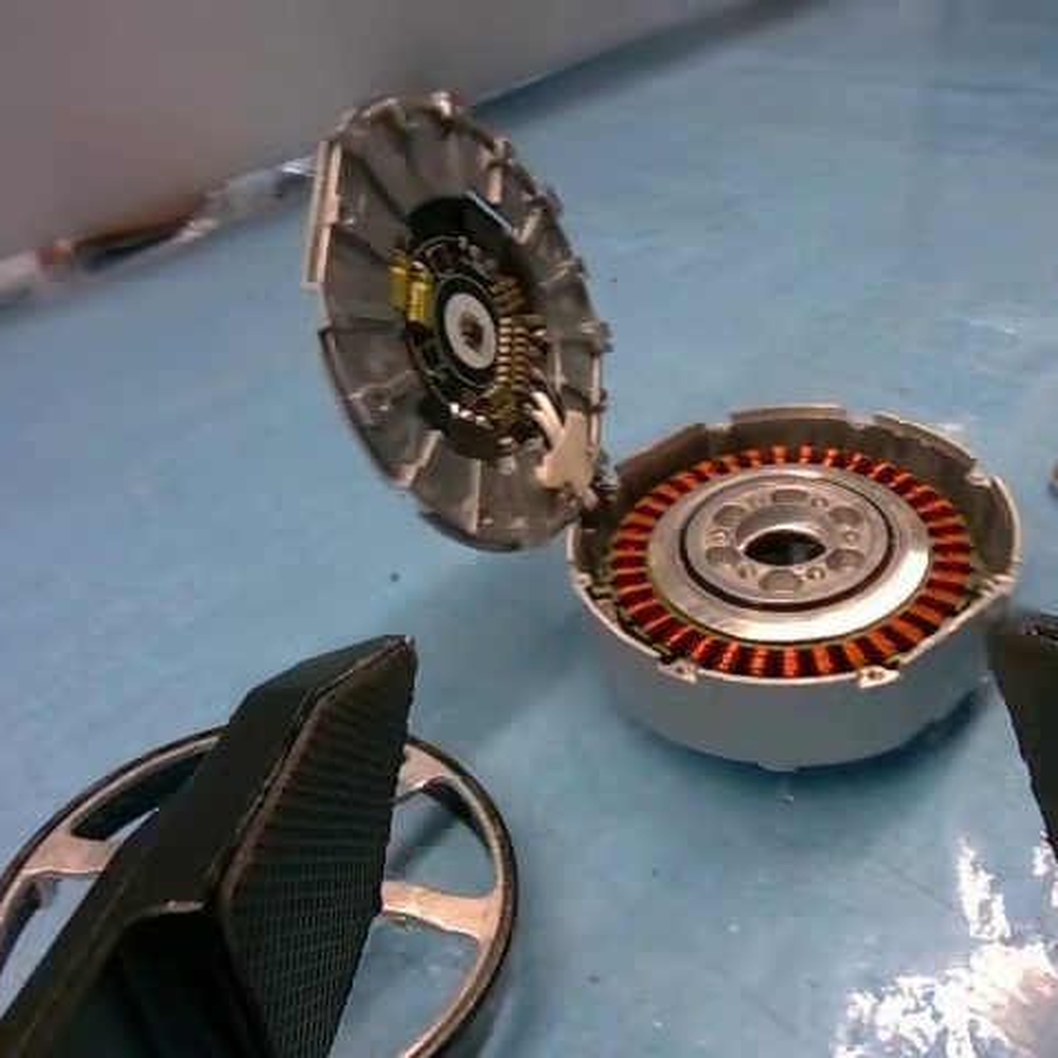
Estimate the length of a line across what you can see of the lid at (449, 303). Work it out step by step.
True size ≈ 8.9 cm
Edges: (374, 103), (540, 542)
Apparent size = √((540 - 374)² + (542 - 103)²) = 469 px
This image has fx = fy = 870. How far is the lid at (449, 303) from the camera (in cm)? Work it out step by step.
Distance = focal length · true size / apparent size = 870 · 8.9 / 469 = 16.5 cm
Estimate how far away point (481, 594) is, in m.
0.229
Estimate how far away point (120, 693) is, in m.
0.218
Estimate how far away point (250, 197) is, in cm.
52.1
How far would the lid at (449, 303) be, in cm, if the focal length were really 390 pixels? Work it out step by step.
Distance = focal length · true size / apparent size = 390 · 8.9 / 469 = 7.4 cm
